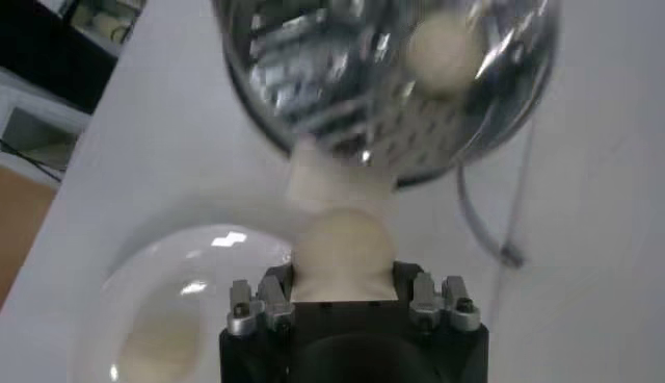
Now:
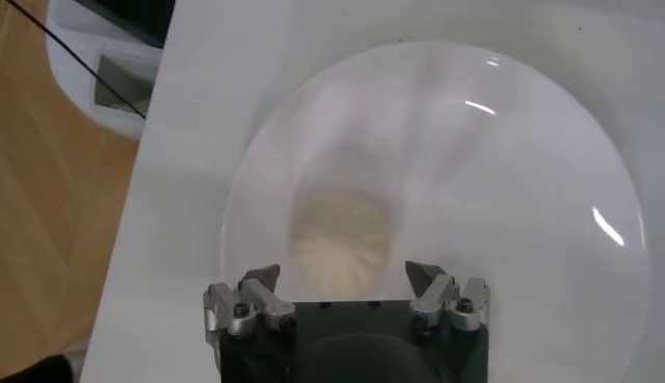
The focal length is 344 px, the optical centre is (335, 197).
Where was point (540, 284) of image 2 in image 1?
out of view
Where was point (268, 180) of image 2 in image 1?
[115, 306]
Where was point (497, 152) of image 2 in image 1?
hidden
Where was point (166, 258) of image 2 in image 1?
[28, 354]
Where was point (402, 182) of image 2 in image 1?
[212, 311]
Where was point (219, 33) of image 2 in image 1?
[100, 192]
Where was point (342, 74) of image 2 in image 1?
[177, 240]
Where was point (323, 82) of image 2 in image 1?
[163, 245]
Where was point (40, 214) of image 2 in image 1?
out of view
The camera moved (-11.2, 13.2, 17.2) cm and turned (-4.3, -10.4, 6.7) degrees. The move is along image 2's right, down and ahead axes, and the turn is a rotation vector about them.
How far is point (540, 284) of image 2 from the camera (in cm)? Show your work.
Same point in image 1: out of view, so can't triangulate
Depth ≈ 26.9 cm
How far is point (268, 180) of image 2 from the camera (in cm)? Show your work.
Same point in image 1: (115, 306)
Lens distortion: small
With the camera's turn undone = (115, 306) rotated by (4.3, 10.4, -6.7) degrees = (209, 289)
Shift in y = 289 − 180 = 109 px
Pixels from centre = 289 − 197 = 92 px
Depth = (focal length × move down − pixels from centre × move ahead) ÷ shift = (344 × 13.2 − 92 × 17.2) ÷ 109 = (4540.8 − 1582.4) ÷ 109 = 2958.4 ÷ 109 = 27.1 cm
